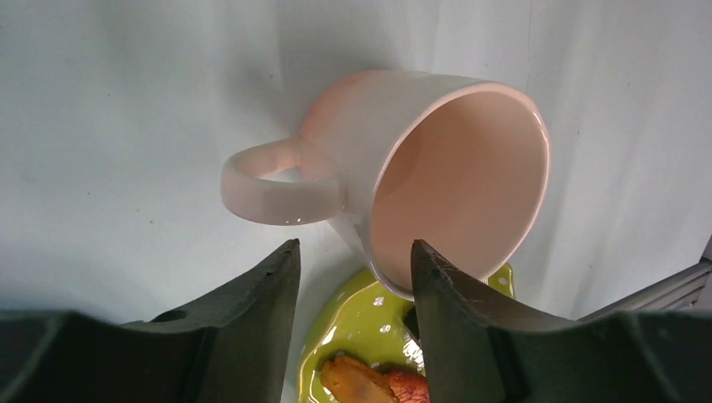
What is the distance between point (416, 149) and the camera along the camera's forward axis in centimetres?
20.9

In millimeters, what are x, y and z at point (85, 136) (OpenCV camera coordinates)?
(-112, -27, 147)

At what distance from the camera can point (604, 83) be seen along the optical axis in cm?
28.3

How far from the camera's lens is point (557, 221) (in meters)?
0.327

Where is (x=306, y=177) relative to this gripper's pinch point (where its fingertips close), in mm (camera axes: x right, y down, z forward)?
(-22, -30, 20)

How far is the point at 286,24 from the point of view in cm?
16.5

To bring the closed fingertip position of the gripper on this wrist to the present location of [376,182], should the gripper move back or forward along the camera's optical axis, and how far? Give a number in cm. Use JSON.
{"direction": "back", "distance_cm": 3.8}

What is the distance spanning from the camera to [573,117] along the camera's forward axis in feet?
0.925

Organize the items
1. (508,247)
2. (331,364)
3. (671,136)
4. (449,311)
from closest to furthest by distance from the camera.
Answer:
(449,311), (508,247), (331,364), (671,136)

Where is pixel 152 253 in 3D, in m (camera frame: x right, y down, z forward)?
(-0.102, 0.025, 0.177)

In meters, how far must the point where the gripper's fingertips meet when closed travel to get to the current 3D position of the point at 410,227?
0.051

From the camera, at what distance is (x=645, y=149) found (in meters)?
0.348

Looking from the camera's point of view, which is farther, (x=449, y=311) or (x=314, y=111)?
(x=314, y=111)

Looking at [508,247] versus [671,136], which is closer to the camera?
[508,247]

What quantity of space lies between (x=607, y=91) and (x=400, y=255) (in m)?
0.248

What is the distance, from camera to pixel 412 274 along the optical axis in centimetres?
13.8

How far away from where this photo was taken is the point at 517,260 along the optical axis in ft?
1.056

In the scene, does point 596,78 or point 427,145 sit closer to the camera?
point 427,145

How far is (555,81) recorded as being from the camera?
0.257 meters

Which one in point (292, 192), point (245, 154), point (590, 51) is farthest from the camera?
point (590, 51)

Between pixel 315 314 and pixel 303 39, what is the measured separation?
0.545ft

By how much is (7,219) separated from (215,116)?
9.2 centimetres

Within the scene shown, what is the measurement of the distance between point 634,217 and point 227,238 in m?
0.424

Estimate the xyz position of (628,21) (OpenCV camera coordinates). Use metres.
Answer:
(0.203, -0.136, 0.268)

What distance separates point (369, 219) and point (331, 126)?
0.167 ft

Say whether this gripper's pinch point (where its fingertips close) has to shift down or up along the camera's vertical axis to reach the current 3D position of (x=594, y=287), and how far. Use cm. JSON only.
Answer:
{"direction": "down", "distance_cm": 8.0}

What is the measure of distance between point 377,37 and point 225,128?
0.295 ft
